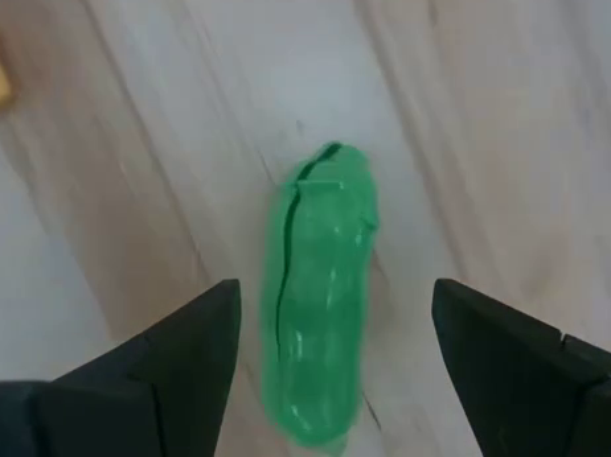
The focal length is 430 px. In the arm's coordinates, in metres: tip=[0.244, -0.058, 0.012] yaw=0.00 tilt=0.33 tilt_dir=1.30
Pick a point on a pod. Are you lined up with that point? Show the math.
Pod: pixel (316, 299)
Where the gripper would land: (336, 295)
Offset right in the picture ~ -0.006 m
Offset up in the picture ~ -0.001 m
Picture right, in the arm's axes = (cos(yaw), sin(yaw)) = (cos(0.00), sin(0.00)) = (1.000, 0.000)
Picture up, in the arm's axes = (-sin(yaw), cos(yaw)) = (0.000, 1.000)
Move = offset right * picture right + offset up * picture up = -0.006 * (1.000, 0.000) + (-0.001) * (0.000, 1.000) = (-0.006, -0.001) m
Target = tip + move = (0.244, -0.058) + (-0.006, -0.001) = (0.238, -0.059) m
Length of the move = sqrt((-0.006)**2 + (-0.001)**2) = 0.006 m
Lined up (within 0.02 m)? 0.006 < 0.02, so yes
